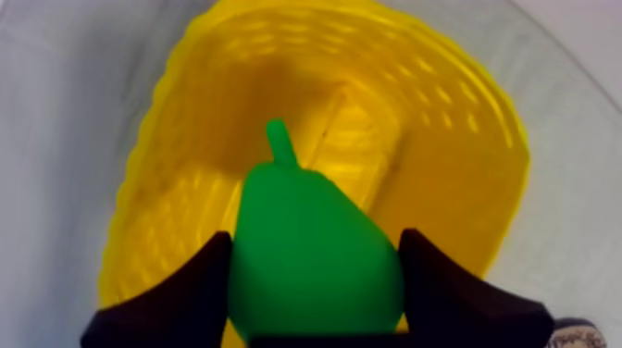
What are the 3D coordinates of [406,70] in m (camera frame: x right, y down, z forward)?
(0.057, -0.062, 0.199)

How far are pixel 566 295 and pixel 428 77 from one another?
11.90 inches

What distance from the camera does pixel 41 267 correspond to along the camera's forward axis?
25.6 centimetres

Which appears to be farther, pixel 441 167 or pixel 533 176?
pixel 533 176

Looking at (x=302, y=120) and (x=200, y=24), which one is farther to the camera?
(x=302, y=120)

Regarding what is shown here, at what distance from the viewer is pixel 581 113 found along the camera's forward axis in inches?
10.33

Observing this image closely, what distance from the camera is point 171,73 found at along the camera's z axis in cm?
14.6

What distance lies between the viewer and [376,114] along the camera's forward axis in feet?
0.814

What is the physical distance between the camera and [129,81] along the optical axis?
0.774 ft

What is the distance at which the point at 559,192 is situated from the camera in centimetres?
27.6

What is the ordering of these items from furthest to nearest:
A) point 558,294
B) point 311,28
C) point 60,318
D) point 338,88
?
point 558,294, point 60,318, point 338,88, point 311,28

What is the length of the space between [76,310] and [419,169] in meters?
0.321

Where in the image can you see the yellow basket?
(444, 120)

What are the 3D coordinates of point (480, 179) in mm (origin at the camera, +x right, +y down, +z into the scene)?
(95, 1, 185)

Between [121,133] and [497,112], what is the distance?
9.88 inches

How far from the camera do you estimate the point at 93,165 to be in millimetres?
245

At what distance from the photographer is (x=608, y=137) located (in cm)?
26.8

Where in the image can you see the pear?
(309, 260)

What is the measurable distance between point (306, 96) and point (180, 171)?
98 mm
